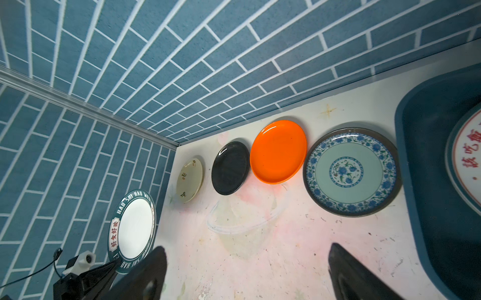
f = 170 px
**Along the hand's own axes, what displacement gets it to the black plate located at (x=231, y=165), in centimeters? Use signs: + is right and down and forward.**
-3.3, +15.8, +37.4

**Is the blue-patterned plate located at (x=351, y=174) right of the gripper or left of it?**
right

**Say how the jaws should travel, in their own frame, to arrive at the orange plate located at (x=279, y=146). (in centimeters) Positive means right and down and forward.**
+9.1, +7.8, +31.9

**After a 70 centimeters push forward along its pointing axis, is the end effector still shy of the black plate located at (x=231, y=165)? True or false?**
False

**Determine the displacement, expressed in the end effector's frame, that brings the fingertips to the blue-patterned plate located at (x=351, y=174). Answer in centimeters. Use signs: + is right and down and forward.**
+19.5, +7.5, +19.4

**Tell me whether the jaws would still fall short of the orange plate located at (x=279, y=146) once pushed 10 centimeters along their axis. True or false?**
True

